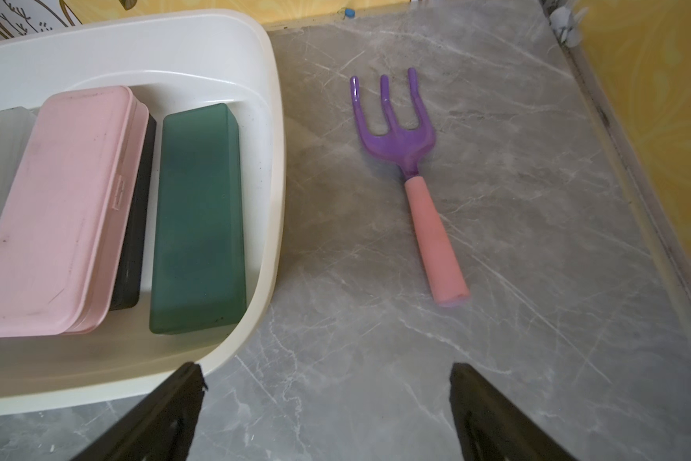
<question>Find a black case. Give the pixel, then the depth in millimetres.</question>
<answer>(135, 241), 245 millimeters</answer>
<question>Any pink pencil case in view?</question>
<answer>Yes.</answer>
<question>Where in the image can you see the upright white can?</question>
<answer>No upright white can in view, so I can't say.</answer>
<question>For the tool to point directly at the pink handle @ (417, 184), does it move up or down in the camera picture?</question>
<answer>Up.</answer>
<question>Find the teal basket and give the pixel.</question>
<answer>I don't see a teal basket.</answer>
